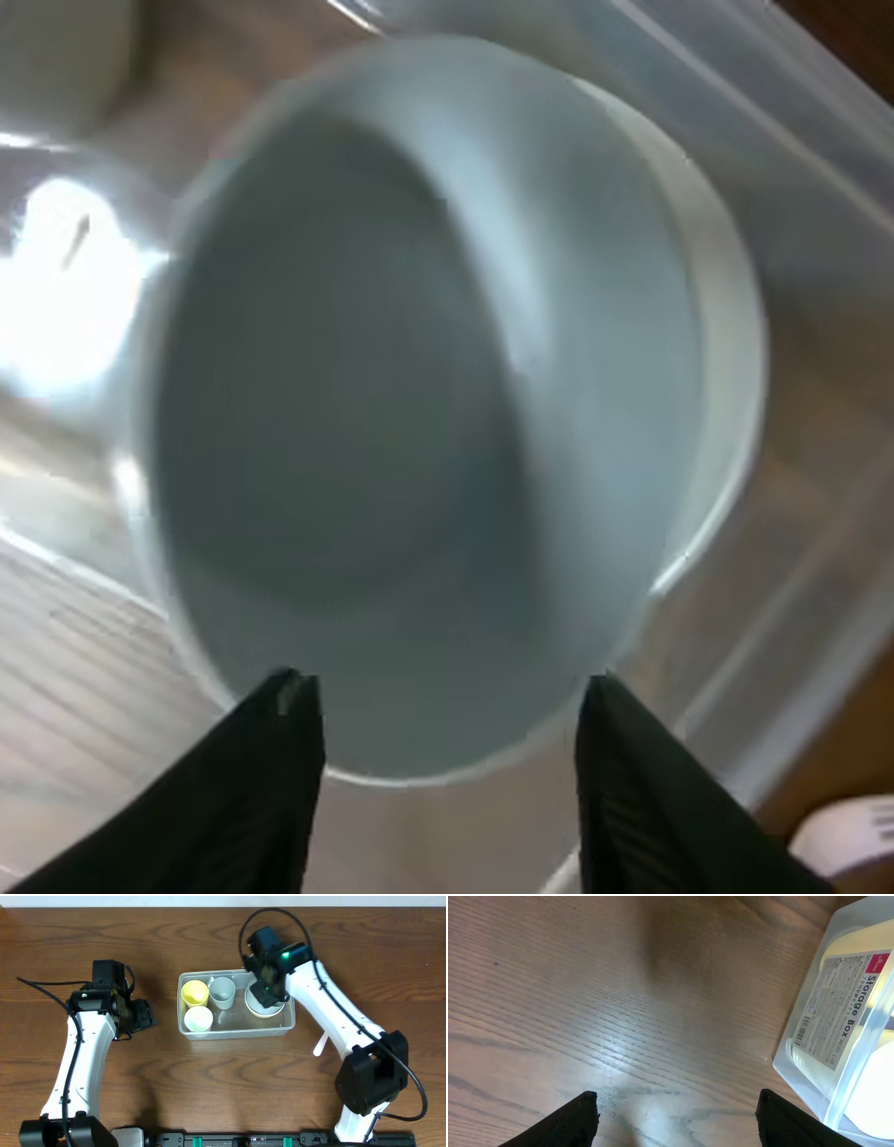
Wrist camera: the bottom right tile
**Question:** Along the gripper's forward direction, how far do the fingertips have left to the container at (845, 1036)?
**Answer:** Around 2.1 inches.

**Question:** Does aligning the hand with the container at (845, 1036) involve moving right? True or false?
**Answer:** True.

